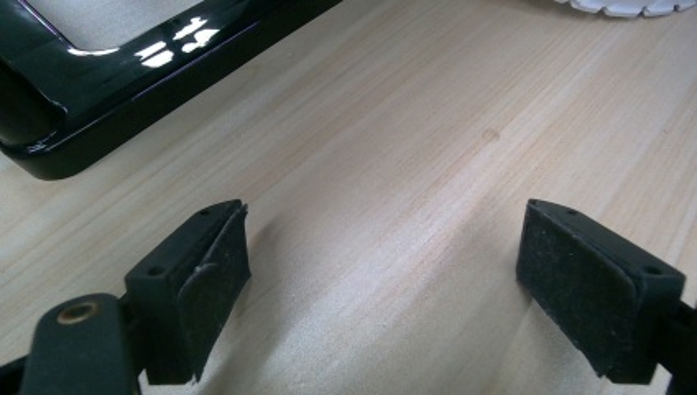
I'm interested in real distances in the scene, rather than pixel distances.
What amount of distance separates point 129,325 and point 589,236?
0.085 metres

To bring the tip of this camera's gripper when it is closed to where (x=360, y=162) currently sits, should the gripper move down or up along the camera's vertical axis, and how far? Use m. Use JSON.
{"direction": "up", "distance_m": 0.020}

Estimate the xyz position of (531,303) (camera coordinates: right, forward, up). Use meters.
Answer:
(0.051, 0.098, -0.029)

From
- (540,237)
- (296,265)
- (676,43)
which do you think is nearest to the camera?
(540,237)

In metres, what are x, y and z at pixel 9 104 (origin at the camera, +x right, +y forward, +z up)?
(-0.095, 0.099, 0.026)

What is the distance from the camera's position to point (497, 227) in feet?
0.359

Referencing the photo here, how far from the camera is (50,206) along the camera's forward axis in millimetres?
113

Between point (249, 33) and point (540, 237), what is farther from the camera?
point (249, 33)

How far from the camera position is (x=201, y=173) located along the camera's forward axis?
11.9 centimetres

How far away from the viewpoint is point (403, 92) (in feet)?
0.450

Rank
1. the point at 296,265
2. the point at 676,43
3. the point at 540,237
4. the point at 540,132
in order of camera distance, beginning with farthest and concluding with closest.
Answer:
the point at 676,43, the point at 540,132, the point at 296,265, the point at 540,237

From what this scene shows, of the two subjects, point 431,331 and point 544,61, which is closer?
point 431,331

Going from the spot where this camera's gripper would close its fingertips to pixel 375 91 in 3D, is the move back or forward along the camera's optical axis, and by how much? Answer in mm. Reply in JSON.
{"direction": "forward", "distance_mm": 24}

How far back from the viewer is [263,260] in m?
0.105

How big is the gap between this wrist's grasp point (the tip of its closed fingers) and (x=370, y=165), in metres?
0.020

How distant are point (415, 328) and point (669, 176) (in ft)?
0.330

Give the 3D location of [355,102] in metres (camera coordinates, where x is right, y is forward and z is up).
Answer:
(0.003, 0.134, 0.036)

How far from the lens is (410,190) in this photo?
117mm

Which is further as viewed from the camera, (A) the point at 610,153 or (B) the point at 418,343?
(A) the point at 610,153

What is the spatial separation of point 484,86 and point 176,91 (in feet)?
0.379

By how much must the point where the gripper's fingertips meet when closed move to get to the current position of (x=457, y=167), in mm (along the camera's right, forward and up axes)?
(27, 7, 18)

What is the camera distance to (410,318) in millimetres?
97

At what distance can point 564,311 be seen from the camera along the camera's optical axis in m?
0.076

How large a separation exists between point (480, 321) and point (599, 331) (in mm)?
33

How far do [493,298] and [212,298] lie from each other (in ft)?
0.241

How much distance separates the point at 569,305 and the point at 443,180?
0.179 ft

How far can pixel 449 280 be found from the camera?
0.334 ft
